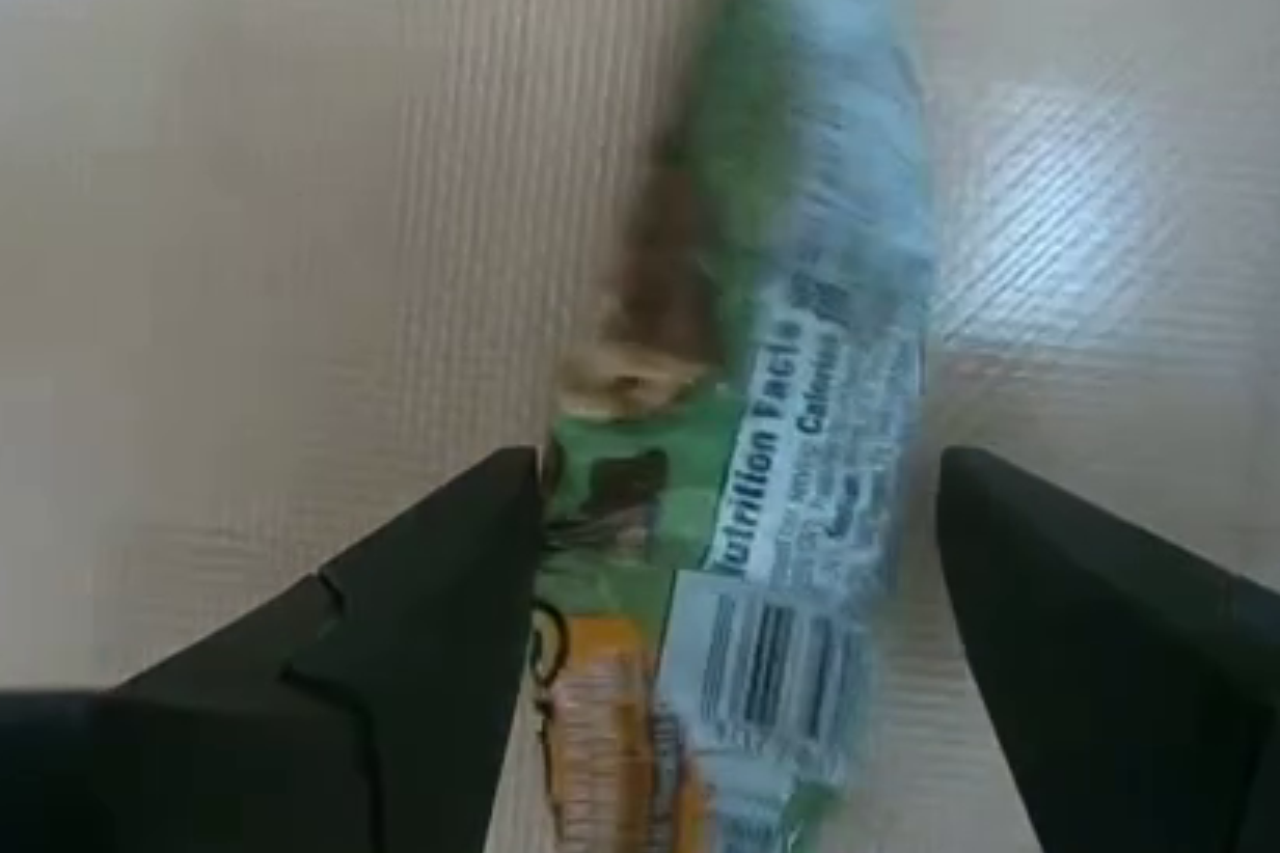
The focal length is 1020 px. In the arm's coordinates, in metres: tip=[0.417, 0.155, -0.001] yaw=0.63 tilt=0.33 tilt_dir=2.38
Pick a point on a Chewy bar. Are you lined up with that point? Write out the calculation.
Chewy bar: at (736, 421)
Spot straight below the gripper: (739, 485)
Gap right in the picture ≈ -0.001 m
Gap up in the picture ≈ 0.008 m
Picture right, in the arm's axes = (cos(yaw), sin(yaw)) = (cos(0.63), sin(0.63)) = (0.808, 0.589)
Picture up, in the arm's axes = (-sin(yaw), cos(yaw)) = (-0.589, 0.808)
Move = gap right × picture right + gap up × picture up = -0.001 × (0.808, 0.589) + 0.008 × (-0.589, 0.808) = (-0.006, 0.006) m
Goal = tip + move = (0.417, 0.155) + (-0.006, 0.006) = (0.411, 0.161) m
Distance to move = √((-0.006)² + 0.006²) = 0.008 m
Lined up (within 0.02 m)? 0.008 < 0.02, so yes
